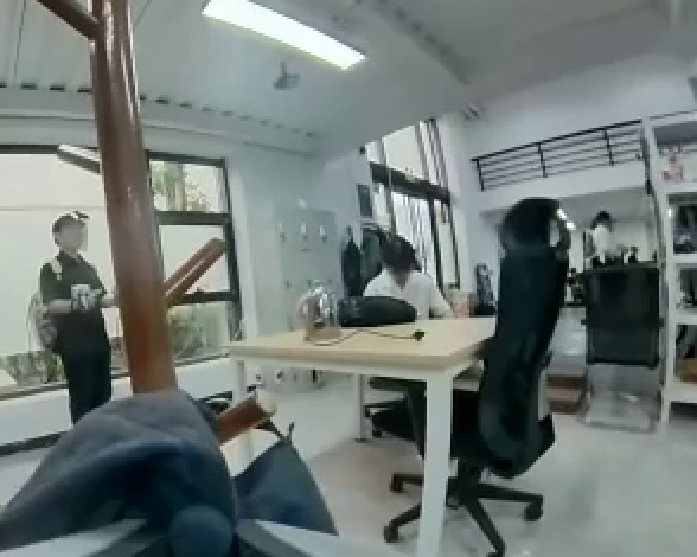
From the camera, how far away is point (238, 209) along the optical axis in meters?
3.620

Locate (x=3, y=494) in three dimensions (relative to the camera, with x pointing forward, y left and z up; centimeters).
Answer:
(108.9, 179.8, -117.5)

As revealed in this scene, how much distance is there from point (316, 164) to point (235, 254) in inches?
63.93

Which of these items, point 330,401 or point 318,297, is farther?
point 330,401

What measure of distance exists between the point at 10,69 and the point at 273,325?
306.2 cm

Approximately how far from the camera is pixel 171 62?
7.761 ft

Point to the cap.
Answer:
[119, 453]

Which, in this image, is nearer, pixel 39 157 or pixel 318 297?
pixel 318 297

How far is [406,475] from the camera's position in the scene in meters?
1.487

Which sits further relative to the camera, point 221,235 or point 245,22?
point 221,235

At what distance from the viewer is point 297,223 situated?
3.508 m

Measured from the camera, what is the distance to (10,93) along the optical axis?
177.6 cm

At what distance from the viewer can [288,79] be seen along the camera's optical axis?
8.013ft

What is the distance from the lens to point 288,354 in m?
1.249

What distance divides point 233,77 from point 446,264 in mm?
4908

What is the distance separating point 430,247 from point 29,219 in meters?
5.811

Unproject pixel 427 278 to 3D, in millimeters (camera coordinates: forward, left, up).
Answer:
(2341, -488, 4)

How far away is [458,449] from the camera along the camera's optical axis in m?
1.133
